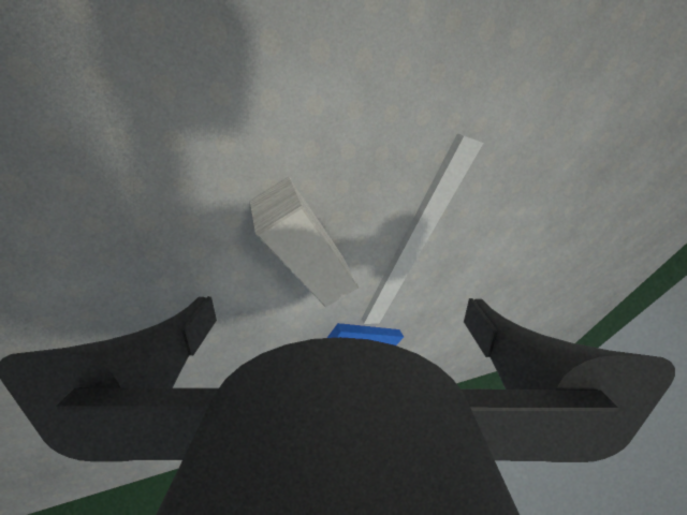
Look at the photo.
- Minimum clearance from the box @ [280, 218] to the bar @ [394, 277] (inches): 1.5
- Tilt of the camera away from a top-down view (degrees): 44
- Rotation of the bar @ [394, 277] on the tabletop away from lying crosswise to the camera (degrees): 71
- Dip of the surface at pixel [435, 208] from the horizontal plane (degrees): 0
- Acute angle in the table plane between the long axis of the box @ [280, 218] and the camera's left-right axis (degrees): 65
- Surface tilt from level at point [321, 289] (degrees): 0
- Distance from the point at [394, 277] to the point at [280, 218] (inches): 4.2
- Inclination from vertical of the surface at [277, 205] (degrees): 0
